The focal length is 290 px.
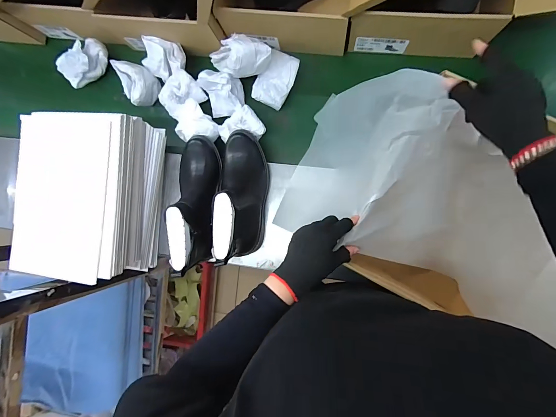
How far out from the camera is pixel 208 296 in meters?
1.245

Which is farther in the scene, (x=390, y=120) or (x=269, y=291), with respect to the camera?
(x=390, y=120)

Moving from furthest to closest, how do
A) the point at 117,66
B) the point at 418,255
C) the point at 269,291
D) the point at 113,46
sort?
the point at 113,46 > the point at 117,66 > the point at 418,255 > the point at 269,291

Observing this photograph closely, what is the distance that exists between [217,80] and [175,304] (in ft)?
3.023

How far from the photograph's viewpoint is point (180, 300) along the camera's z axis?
46.02 inches

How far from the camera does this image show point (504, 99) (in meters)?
0.348

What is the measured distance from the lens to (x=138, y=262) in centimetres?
60.4

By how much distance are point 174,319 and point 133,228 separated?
72.7 centimetres

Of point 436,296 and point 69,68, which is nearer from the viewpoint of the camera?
point 436,296

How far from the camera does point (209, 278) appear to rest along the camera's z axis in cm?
123.0

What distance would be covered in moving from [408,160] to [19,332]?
0.698 m

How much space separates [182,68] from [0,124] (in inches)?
24.53

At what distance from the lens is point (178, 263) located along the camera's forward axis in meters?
0.478

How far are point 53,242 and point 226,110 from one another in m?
0.463

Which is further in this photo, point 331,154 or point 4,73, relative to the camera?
point 4,73

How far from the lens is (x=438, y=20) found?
0.536m

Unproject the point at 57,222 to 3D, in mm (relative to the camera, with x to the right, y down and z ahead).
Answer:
(-471, 29, 612)

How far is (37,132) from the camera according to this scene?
1.836 feet

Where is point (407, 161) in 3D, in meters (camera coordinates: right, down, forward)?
(0.205, -0.075, 0.454)

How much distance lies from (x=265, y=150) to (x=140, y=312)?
0.627m

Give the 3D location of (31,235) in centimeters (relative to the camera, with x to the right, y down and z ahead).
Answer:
(-49.4, 5.5, 57.5)

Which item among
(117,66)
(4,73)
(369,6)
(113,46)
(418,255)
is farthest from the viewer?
(4,73)

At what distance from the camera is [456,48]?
0.542 metres
